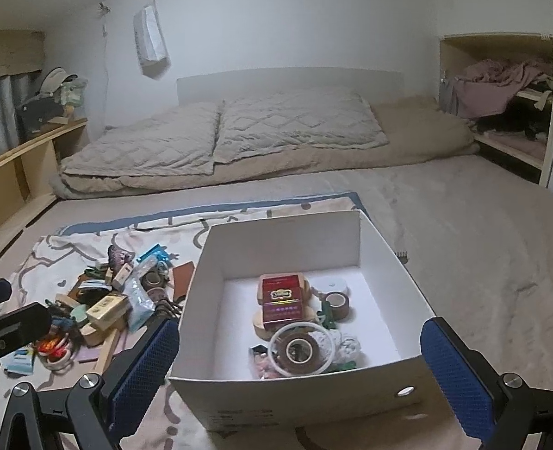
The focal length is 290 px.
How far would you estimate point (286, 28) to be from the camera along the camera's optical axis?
112.6cm

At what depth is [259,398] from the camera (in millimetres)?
220

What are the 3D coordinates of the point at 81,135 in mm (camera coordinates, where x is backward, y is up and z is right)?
(-1257, 502, -1090)

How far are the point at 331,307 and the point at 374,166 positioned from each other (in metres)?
0.777

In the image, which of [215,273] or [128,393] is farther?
[215,273]

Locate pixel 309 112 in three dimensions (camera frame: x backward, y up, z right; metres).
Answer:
(-1.086, 0.456, 0.126)

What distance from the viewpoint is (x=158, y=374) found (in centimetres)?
8.6

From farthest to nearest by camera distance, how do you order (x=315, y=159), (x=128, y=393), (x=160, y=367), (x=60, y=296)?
(x=315, y=159)
(x=60, y=296)
(x=160, y=367)
(x=128, y=393)

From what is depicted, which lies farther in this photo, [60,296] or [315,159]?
[315,159]

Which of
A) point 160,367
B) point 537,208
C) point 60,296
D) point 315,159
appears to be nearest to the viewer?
point 160,367

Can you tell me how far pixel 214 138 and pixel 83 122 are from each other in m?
0.828

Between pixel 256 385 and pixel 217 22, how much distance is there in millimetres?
1420

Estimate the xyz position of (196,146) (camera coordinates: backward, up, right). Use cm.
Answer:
(-103.8, 29.9, -31.0)

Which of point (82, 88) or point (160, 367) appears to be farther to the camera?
point (82, 88)

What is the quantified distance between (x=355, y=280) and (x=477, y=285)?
239 mm

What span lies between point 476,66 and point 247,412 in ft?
5.252

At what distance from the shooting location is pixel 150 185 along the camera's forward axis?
1.000 m

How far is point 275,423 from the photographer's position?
0.251 metres

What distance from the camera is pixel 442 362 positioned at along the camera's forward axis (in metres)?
0.080

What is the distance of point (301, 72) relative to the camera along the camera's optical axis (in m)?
1.238

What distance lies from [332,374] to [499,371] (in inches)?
10.66

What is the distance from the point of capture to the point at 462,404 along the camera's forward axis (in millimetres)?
61

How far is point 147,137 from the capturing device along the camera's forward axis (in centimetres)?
106.1
